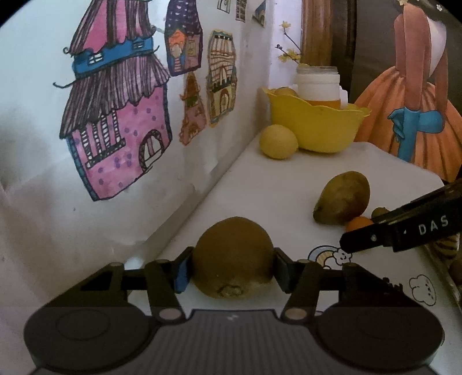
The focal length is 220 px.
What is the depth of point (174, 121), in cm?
14.3
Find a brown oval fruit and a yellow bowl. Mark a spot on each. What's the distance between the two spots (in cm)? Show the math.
Brown oval fruit: pixel (233, 255), depth: about 11.9 cm
Yellow bowl: pixel (320, 128), depth: about 32.0 cm
Offset in the image plane: about 20.8 cm
Depth offset = 32.0 - 11.9 = 20.1 cm
Straight-line distance = sqrt(offset in the image plane^2 + depth offset^2) = sqrt(20.8^2 + 20.1^2) = 28.9 cm
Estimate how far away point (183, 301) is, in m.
0.14
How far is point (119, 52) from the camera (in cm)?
8.0
